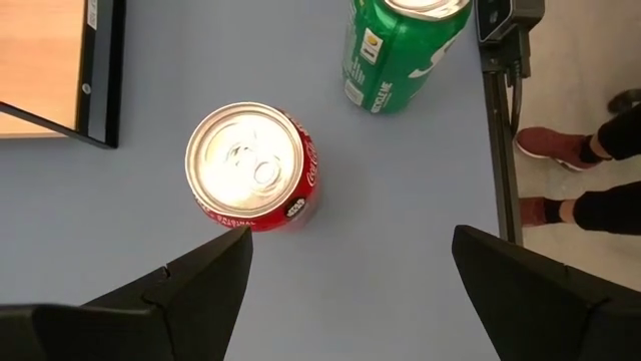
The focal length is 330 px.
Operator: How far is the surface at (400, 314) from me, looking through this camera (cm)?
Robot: 25.5 centimetres
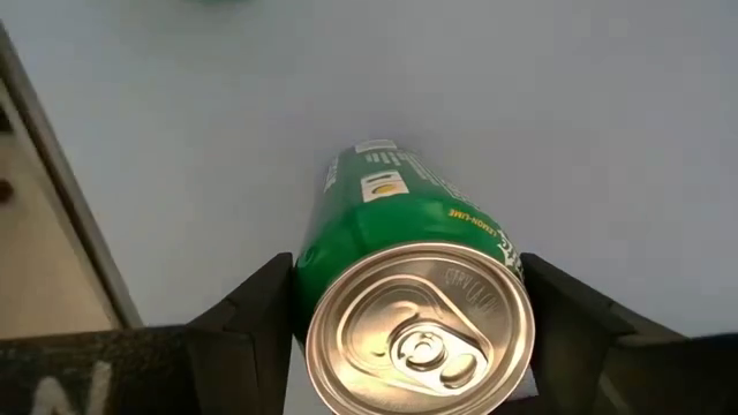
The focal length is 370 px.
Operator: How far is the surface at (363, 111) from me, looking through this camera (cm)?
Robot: 18.8 centimetres
